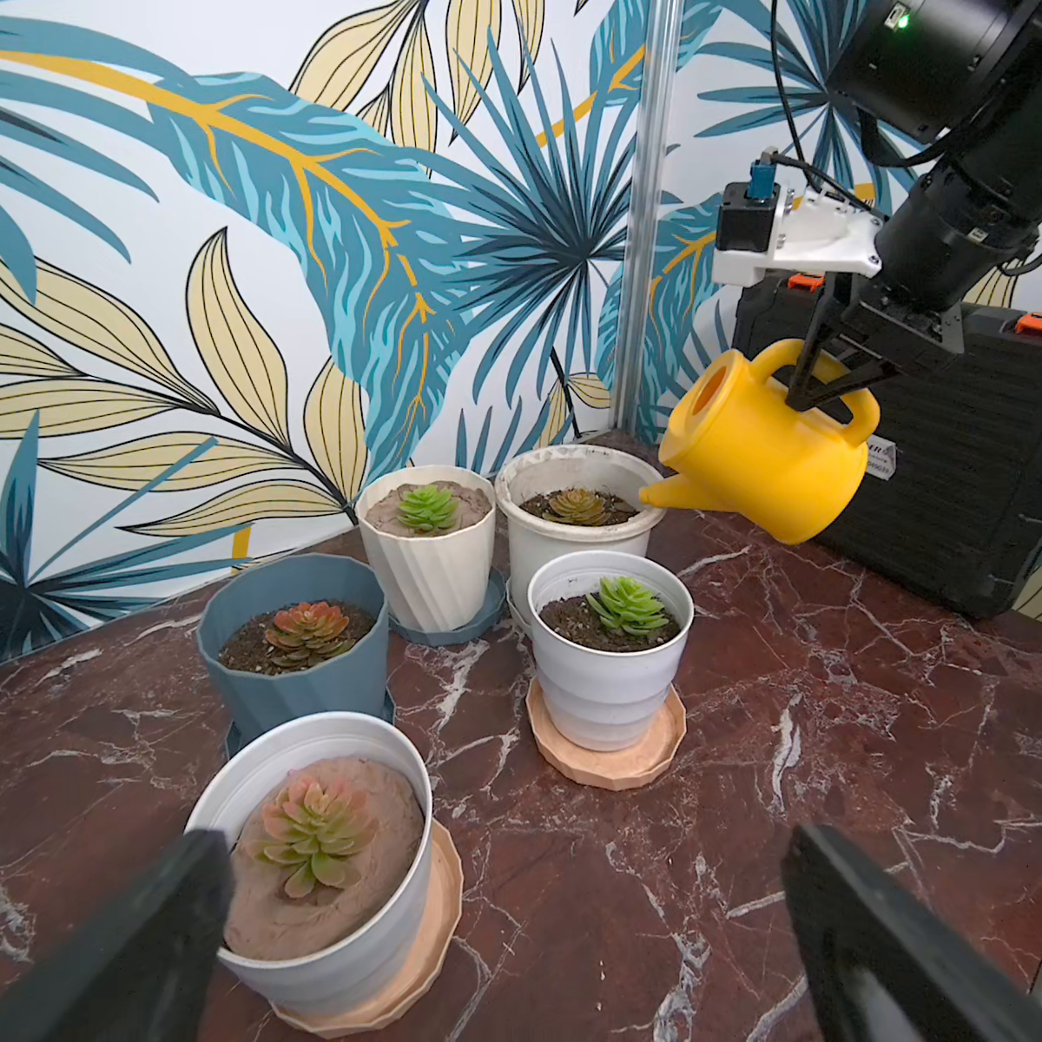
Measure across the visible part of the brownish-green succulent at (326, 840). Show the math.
Physical span ≈ 5.3 cm
Edge pixels: (266, 832), (365, 846)
Span in pixels = √((365 − 266)² + (846 − 832)²) = 100 px
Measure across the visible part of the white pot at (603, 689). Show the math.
Physical span ≈ 11.1 cm
Edge pixels: (533, 650), (682, 650)
Span in pixels = 682 − 533 = 149 px
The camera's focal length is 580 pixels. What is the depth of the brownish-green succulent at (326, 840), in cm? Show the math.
Depth = focal length × physical span ÷ span in pixels = 580 × 5.3 ÷ 100 = 30.7 cm
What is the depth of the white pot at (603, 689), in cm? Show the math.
Depth = focal length × physical span ÷ span in pixels = 580 × 11.1 ÷ 149 = 43.2 cm
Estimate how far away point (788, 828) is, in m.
0.44
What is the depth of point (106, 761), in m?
0.48
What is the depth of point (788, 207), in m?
0.34
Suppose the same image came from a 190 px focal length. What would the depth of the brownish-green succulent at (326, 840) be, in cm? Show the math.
Depth = focal length × physical span ÷ span in pixels = 190 × 5.3 ÷ 100 = 10.1 cm
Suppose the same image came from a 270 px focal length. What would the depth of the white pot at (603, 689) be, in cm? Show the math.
Depth = focal length × physical span ÷ span in pixels = 270 × 11.1 ÷ 149 = 20.1 cm
